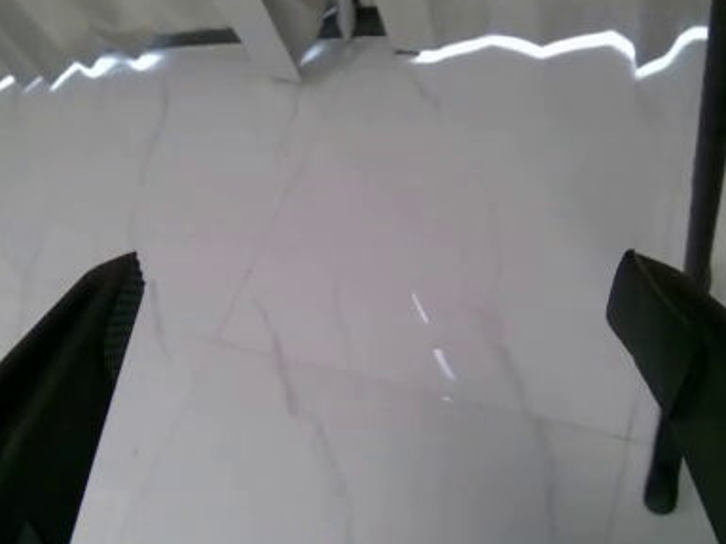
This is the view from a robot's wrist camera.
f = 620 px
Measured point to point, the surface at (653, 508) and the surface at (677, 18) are 0.9m apart.
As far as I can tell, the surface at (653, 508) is 0.9m from the camera.
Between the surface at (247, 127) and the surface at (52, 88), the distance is 0.9m.
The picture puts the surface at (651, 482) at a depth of 0.9m.
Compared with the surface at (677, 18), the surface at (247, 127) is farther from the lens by 0.4m.
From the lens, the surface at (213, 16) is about 1.7m away.
